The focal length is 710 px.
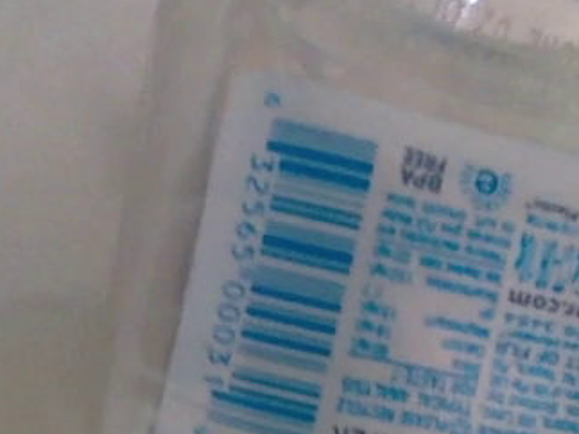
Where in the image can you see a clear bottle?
(420,298)

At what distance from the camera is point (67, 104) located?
0.315ft

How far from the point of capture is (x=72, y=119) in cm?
9.6

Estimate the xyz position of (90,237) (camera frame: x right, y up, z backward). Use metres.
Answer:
(-0.028, -0.003, -0.098)

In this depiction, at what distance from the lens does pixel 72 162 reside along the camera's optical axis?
0.317 feet

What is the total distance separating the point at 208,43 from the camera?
0.316ft

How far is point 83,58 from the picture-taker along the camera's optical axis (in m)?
0.096

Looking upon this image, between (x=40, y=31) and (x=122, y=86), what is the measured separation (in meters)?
0.013

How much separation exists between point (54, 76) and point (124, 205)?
1.9 centimetres

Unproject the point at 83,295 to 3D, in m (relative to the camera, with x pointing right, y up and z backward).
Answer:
(-0.029, -0.011, -0.098)

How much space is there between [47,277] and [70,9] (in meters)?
0.036

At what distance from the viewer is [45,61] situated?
9.5cm

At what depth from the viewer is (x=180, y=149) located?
9.7 centimetres

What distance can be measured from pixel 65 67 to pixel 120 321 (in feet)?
0.116

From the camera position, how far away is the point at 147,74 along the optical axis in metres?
0.097
